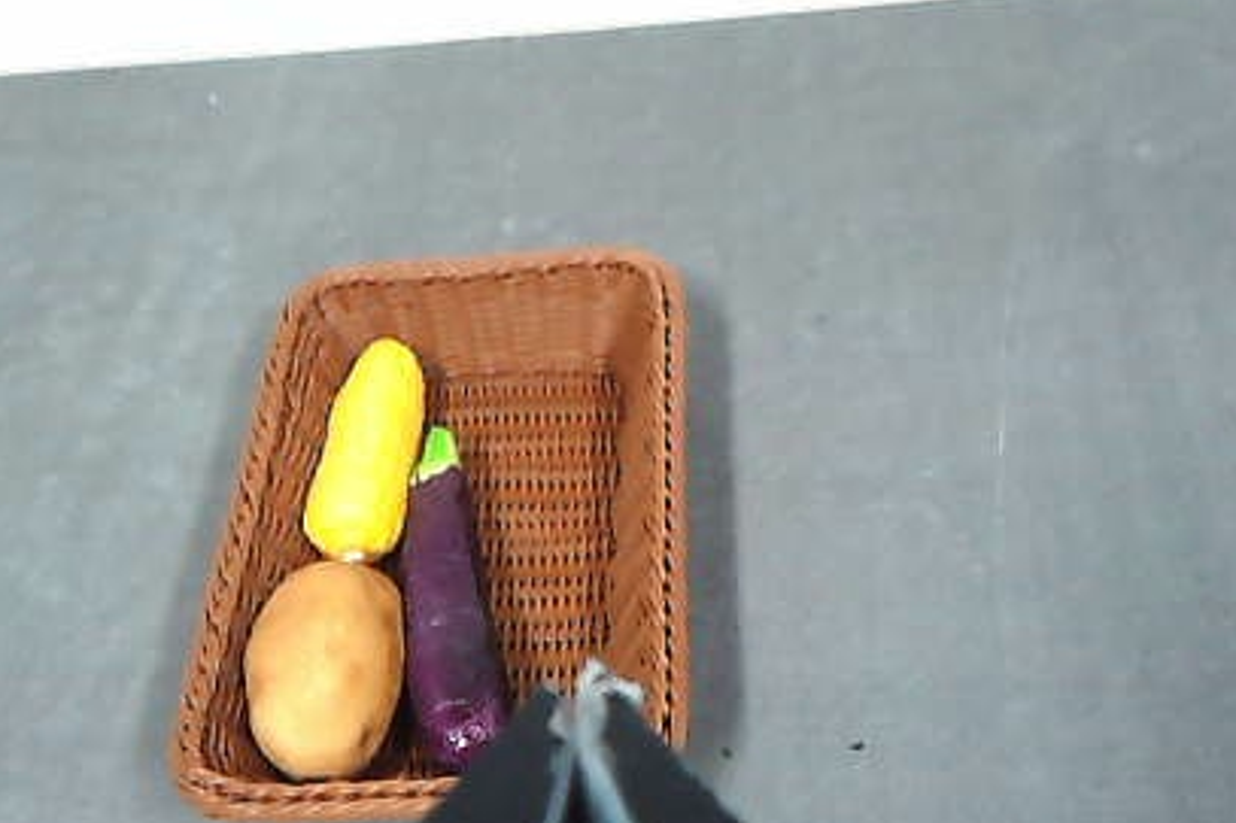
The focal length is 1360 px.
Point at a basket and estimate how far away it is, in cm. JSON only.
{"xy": [614, 381], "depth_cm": 67.2}
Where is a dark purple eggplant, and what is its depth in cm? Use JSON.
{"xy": [444, 614], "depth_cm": 54.8}
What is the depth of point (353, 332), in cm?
67.4
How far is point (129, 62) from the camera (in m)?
0.913
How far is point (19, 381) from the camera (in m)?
0.726
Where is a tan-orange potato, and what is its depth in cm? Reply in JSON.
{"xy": [326, 669], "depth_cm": 50.7}
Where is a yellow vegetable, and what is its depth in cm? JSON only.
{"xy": [365, 447], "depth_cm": 60.3}
